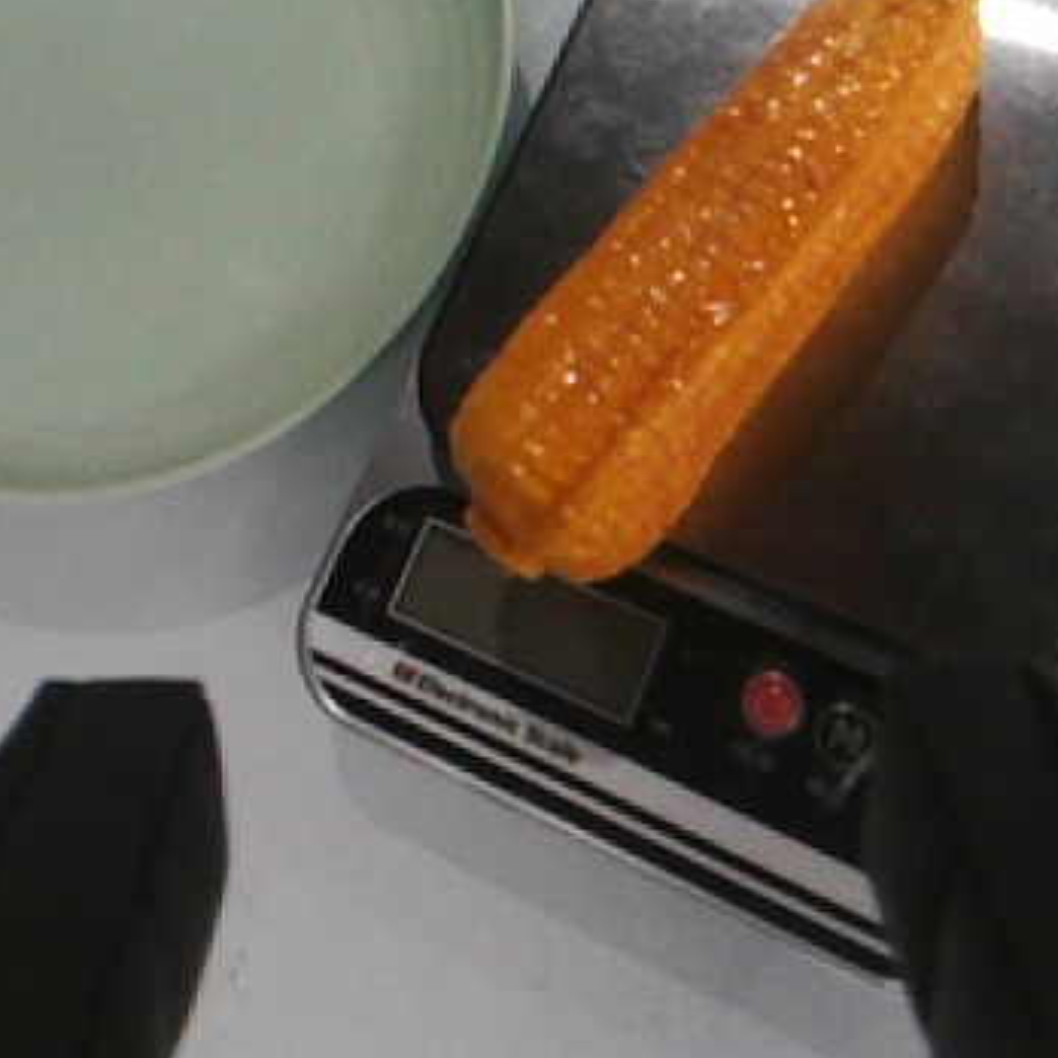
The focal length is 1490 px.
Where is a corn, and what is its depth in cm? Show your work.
Pixel: (612, 399)
Opposite edges: (643, 190), (816, 324)
Size in pixels = √((816 − 643)² + (324 − 190)²) = 219 px
Actual size ≈ 3.9 cm
Distance = focal length × actual size / size in pixels = 1490 × 3.9 / 219 = 26.5 cm
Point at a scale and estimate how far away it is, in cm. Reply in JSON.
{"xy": [934, 490], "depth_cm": 27.5}
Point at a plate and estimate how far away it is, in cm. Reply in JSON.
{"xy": [117, 117], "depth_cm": 37.0}
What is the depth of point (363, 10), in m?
0.36
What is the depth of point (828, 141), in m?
0.26
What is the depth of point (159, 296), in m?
0.35
